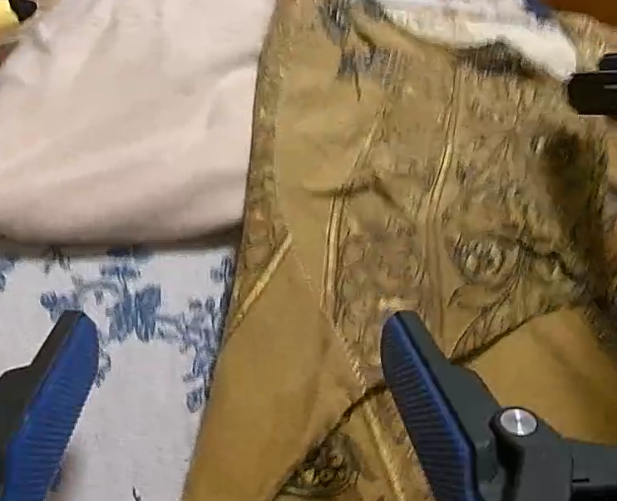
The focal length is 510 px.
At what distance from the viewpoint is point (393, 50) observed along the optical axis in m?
0.299

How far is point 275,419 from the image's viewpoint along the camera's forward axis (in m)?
0.142

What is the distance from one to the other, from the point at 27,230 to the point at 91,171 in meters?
0.034

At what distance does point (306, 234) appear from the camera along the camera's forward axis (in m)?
0.180

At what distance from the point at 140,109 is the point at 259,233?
82 mm

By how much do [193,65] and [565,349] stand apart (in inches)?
7.86

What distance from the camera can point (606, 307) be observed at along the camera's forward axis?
18.4 centimetres

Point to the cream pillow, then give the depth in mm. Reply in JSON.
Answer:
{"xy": [121, 108], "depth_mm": 201}

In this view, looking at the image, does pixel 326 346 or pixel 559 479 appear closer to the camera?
pixel 559 479

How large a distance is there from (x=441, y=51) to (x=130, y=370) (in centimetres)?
27.6

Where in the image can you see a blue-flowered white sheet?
[88, 299]

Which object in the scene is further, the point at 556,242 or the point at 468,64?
the point at 468,64

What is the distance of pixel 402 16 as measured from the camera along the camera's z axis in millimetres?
348

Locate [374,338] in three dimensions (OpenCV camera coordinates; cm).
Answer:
(2.2, 2.9, 16.3)

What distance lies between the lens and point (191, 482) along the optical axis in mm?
127

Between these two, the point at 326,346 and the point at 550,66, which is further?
the point at 550,66

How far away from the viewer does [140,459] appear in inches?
5.36

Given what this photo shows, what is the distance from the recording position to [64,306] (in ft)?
0.543

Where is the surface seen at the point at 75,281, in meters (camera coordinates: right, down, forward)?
(-0.085, 0.013, 0.173)
